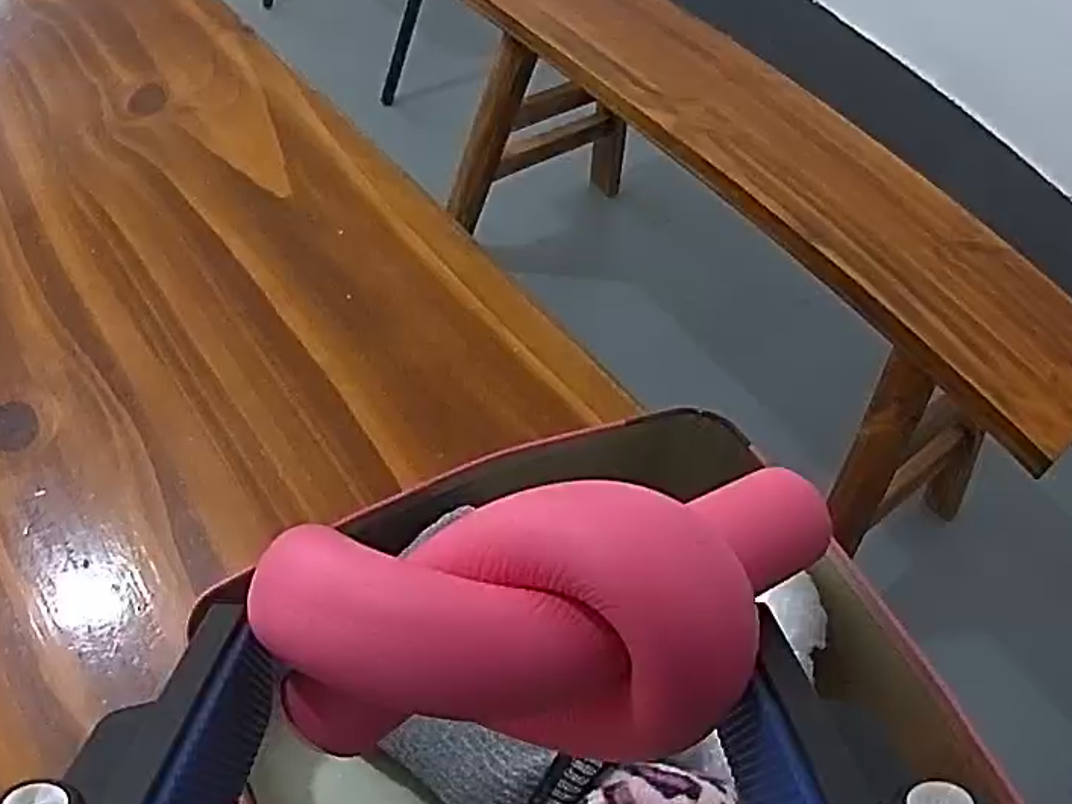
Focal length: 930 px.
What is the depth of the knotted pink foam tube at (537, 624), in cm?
10.4
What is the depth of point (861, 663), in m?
0.253
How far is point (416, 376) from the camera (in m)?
0.360
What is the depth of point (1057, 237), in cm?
130.7
